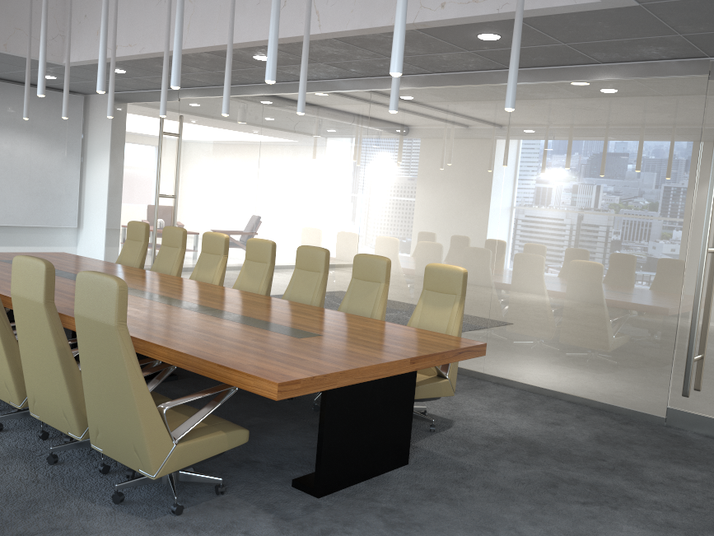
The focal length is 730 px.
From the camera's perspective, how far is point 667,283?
7.14 metres

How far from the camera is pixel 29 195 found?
42.5ft

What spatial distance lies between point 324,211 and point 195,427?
574 cm

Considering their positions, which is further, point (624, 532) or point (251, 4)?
point (251, 4)

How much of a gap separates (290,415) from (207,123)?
6426mm

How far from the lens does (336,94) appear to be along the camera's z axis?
9746 mm

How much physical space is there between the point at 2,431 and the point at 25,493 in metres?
1.20

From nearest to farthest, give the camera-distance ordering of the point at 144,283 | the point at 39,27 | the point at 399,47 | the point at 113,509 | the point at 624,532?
the point at 399,47 < the point at 113,509 < the point at 624,532 < the point at 144,283 < the point at 39,27

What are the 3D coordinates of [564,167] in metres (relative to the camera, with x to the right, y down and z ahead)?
(2.19, -1.06, 7.77)

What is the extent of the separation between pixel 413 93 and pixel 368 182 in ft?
4.13

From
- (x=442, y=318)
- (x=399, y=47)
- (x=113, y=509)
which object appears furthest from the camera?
(x=442, y=318)

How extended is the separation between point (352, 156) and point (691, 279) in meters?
4.41

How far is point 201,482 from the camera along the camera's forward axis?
4.77 m

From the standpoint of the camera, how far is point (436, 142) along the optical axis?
8.77m

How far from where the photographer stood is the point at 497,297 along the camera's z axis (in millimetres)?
8298

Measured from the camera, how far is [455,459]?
5664mm

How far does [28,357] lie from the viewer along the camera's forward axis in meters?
4.72

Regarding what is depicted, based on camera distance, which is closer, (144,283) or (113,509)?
(113,509)

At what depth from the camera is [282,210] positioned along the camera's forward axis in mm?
10428

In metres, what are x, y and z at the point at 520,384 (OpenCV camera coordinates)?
(1.80, 1.28, 8.13)

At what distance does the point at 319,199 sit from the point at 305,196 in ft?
0.88

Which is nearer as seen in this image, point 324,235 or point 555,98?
point 555,98

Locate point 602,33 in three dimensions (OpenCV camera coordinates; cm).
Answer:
(208, -199, 626)
